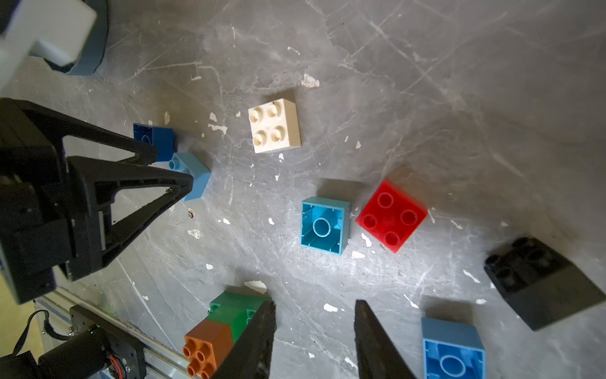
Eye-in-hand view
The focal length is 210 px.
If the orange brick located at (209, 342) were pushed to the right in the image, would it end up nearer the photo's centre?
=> Yes
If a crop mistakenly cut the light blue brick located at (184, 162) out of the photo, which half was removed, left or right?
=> Left
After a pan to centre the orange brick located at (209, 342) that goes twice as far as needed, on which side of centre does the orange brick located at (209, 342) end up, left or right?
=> Right
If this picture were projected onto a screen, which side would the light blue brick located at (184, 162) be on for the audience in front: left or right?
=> Left
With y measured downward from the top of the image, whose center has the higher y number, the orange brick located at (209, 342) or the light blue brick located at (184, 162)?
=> The orange brick
